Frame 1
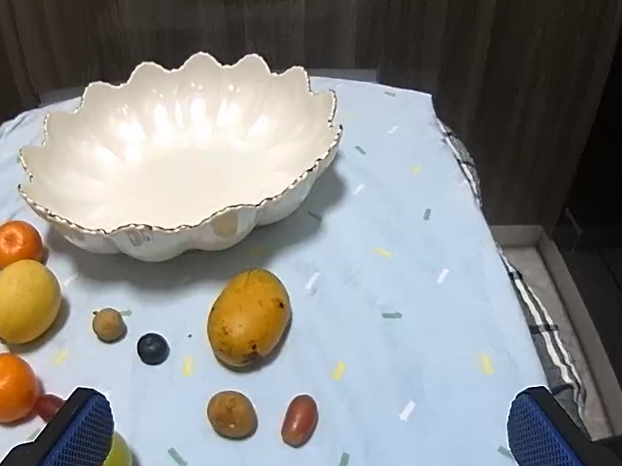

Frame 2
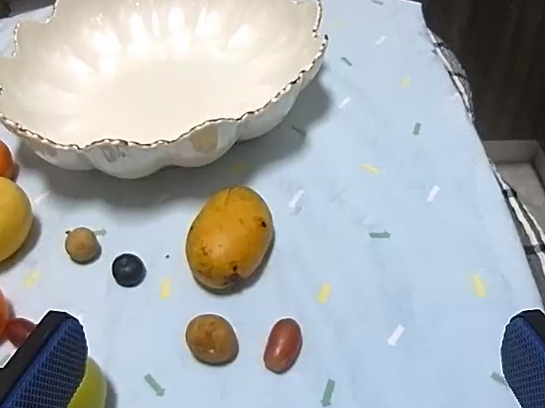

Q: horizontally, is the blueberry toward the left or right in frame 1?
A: Left
